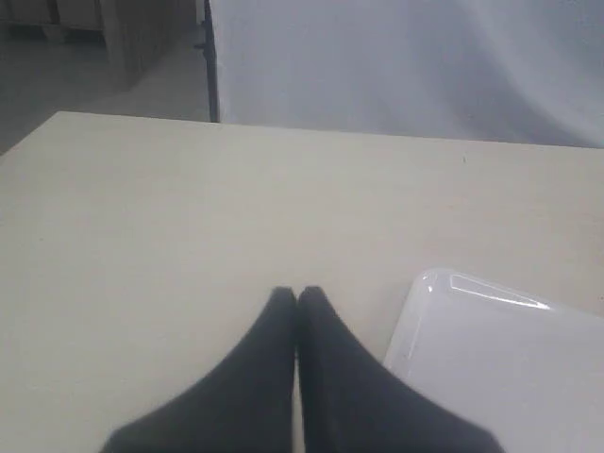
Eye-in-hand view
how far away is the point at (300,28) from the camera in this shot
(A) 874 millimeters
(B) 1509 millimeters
(A) 874 millimeters

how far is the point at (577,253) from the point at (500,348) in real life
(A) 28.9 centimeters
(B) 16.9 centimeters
(B) 16.9 centimeters

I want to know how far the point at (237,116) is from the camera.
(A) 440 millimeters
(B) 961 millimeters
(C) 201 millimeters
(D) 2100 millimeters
(B) 961 millimeters

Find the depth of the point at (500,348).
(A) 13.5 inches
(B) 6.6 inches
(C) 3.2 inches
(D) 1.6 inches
(A) 13.5 inches

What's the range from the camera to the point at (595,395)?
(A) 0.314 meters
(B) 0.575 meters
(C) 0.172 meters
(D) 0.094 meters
(A) 0.314 meters

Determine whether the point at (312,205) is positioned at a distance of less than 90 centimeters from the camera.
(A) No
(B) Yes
(B) Yes

